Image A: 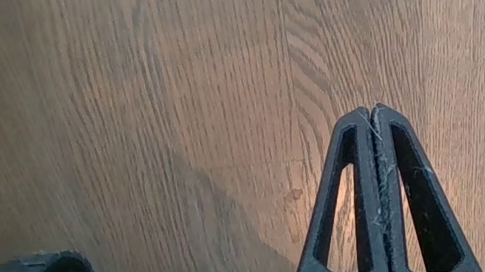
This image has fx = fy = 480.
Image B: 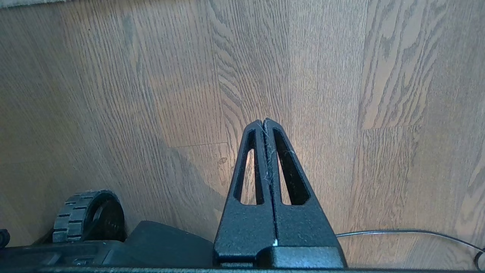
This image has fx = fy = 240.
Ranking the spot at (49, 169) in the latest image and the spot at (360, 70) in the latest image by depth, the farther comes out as the spot at (49, 169) in the latest image.
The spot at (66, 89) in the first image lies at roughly 50.8 cm from the camera.
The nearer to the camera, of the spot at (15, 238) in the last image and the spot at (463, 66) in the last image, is the spot at (463, 66) in the last image.
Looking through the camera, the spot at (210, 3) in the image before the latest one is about 44.8 cm away.
